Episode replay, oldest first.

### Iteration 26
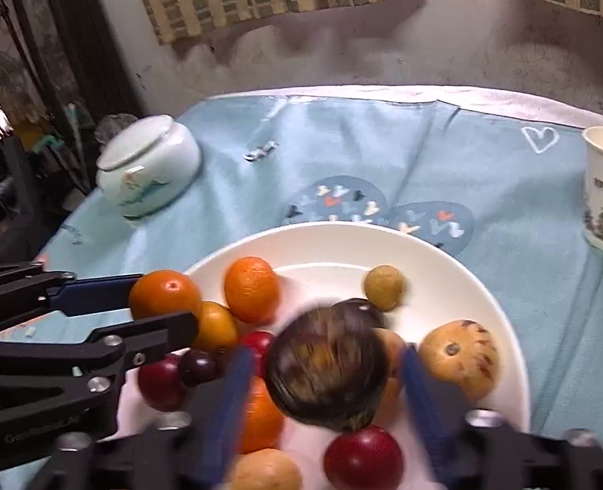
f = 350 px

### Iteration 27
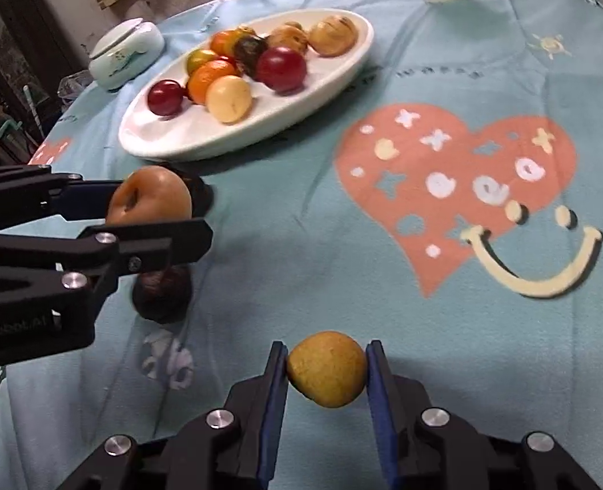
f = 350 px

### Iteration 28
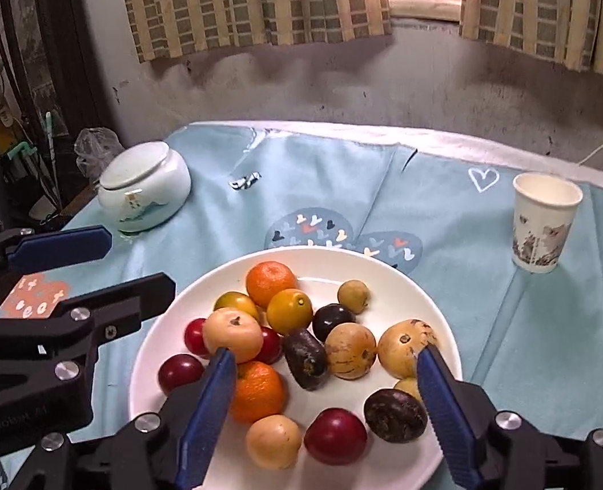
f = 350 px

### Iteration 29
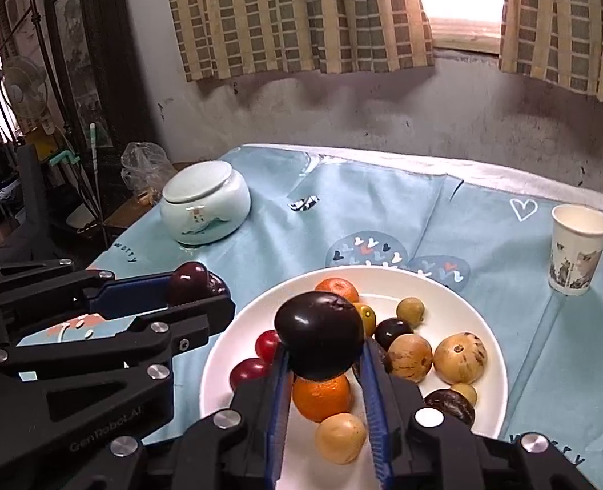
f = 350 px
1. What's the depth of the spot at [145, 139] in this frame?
Around 152.2 centimeters.
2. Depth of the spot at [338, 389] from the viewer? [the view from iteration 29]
Its depth is about 24.7 centimeters.
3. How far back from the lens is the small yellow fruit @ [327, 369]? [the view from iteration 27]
The camera is 9.9 centimeters from the small yellow fruit @ [327, 369].
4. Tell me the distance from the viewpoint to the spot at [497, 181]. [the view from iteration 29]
Depth: 47.1 centimeters.
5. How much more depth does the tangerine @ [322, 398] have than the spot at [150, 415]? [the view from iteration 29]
That's about 16.1 centimeters.
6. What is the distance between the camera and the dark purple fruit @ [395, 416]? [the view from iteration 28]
The camera is 19.4 centimeters from the dark purple fruit @ [395, 416].
